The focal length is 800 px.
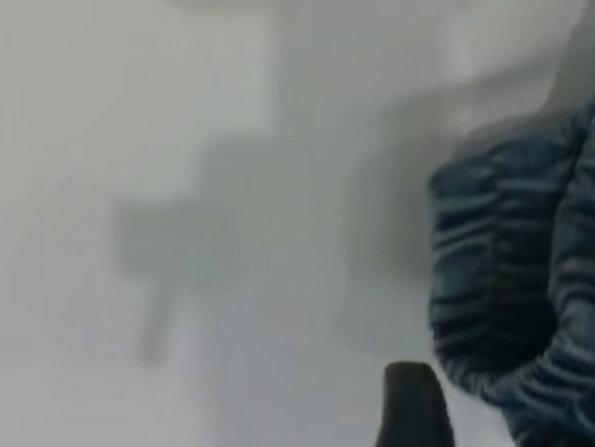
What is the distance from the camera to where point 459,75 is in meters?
0.223

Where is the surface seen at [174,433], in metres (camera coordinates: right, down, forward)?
(-0.037, 0.063, 0.242)

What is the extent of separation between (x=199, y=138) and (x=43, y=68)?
0.149 ft

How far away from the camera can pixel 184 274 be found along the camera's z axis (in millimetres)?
232

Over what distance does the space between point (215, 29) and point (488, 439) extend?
14.5 centimetres

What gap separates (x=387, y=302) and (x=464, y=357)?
0.106 ft

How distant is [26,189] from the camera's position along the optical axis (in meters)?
0.227

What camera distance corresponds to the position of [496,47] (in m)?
0.221

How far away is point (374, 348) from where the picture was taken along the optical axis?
0.779ft

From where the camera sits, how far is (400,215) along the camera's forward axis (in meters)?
0.230

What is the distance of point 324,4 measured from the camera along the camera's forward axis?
0.218 m

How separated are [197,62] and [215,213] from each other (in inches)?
1.65

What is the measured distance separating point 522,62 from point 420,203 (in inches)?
1.87

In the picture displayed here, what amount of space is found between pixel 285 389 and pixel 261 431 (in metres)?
0.015

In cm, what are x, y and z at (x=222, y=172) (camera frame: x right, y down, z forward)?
(-2.1, -1.4, 22.7)

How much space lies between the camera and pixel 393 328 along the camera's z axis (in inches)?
9.31

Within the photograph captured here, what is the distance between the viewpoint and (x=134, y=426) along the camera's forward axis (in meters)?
0.241

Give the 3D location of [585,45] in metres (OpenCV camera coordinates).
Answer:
(0.078, -0.049, 0.221)
